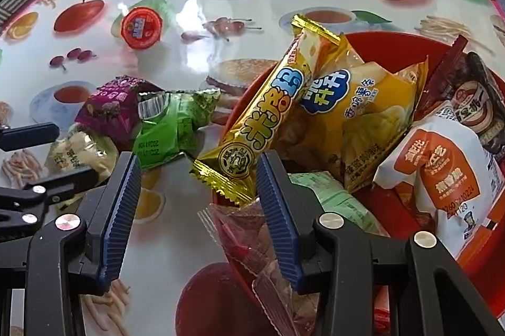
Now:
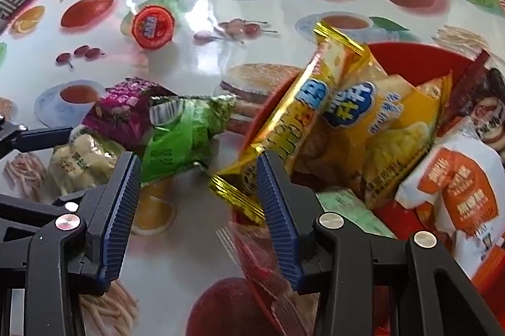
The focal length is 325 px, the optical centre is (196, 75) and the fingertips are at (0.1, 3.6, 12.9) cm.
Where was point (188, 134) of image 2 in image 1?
[173, 126]
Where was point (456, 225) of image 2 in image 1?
[436, 204]
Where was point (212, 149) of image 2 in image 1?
[197, 140]
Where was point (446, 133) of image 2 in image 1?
[424, 117]
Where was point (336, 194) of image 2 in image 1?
[312, 174]
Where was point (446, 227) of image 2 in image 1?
[427, 207]
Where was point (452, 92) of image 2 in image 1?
[430, 77]
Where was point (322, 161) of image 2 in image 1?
[301, 147]
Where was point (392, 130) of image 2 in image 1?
[368, 114]
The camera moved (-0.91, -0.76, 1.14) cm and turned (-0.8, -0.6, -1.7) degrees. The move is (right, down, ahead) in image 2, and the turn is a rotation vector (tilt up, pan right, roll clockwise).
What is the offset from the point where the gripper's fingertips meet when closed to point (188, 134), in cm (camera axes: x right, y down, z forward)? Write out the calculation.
Match in image 1: (173, 126)
Lens distortion: small
Without the rotation = (173, 126) rotated by (0.8, 0.6, 1.7) degrees = (175, 121)
Disparity in x = 175 − 188 = -13 px
Pixels from centre = 175 − 196 = -21 px
Depth = (focal length × move right − pixels from centre × move ahead) ÷ disparity = (325 × (-0.91) − (-21) × 1.14) ÷ (-13) = (-295.75 − (-23.94)) ÷ (-13) = -271.81 ÷ (-13) = 20.9 cm
Right of the camera = (x − centre x) × depth ÷ focal length = (188 − 196) × 20.9 ÷ 325 = -0.5 cm
Down from the camera = (y − centre y) × depth ÷ focal length = (134 − 75) × 20.9 ÷ 325 = 3.8 cm
Offset = (right, down, depth) − fingertips = (-0.5, 3.8, 20.9) − (0.1, 3.6, 12.9) = (-0.6, 0.2, 8.0) cm
Would the fingertips close on that exact spot? no
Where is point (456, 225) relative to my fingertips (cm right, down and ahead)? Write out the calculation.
Match in image 1: (436, 204)
Lens distortion: too large to triangulate
Estimated depth ≈ 11.0 cm
Right of the camera ≈ 13.0 cm
Down from the camera ≈ 7.5 cm
Offset = (right, down, depth) − fingertips = (13.0, 7.5, 11.0) − (0.1, 3.6, 12.9) = (12.9, 3.9, -1.9) cm
Would the fingertips close on that exact spot? no
